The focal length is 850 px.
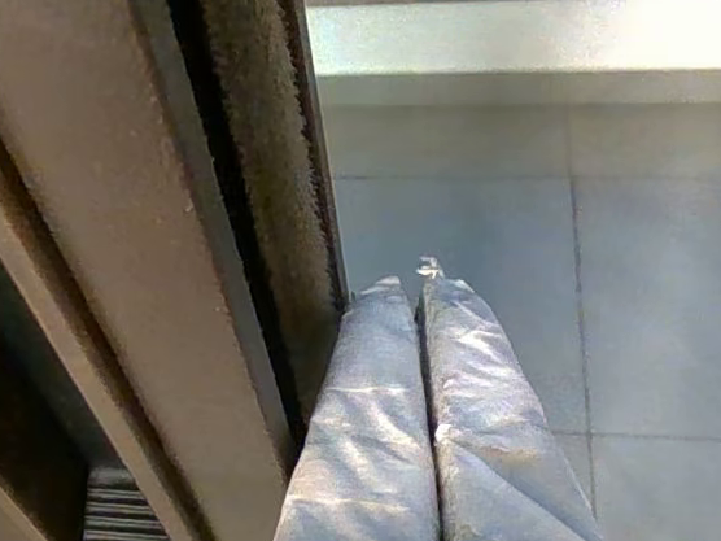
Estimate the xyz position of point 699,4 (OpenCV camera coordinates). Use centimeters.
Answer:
(58.6, -45.8, 152.0)

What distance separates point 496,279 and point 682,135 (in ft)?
1.63

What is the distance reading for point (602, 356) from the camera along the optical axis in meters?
1.29

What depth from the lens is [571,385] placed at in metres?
1.26

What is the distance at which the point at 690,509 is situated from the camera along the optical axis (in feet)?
3.69

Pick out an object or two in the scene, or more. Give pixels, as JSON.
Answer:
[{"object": "glass balcony door", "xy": [51, 266]}]

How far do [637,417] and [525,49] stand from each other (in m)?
0.74

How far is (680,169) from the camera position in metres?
1.54

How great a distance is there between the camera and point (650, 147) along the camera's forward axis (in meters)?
1.58

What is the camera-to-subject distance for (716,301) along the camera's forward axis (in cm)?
134.4

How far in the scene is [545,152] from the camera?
159.0cm

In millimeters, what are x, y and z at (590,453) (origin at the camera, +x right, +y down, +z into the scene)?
(325, 260, 1184)

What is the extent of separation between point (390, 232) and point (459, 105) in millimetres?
363

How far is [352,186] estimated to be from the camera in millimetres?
1548
